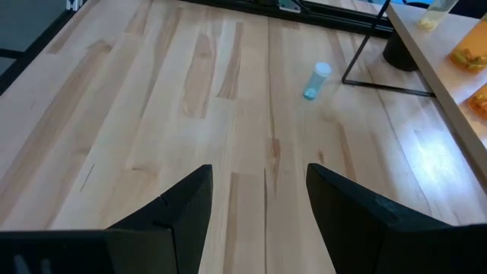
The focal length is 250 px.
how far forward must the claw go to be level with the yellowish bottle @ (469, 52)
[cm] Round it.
approx. 19 centimetres

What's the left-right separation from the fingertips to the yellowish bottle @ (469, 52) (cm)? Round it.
24 centimetres to the right

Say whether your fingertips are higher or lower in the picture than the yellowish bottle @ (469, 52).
lower

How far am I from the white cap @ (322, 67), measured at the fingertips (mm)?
approx. 321 millimetres

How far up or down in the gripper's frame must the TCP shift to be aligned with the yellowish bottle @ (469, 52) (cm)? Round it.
5 centimetres up

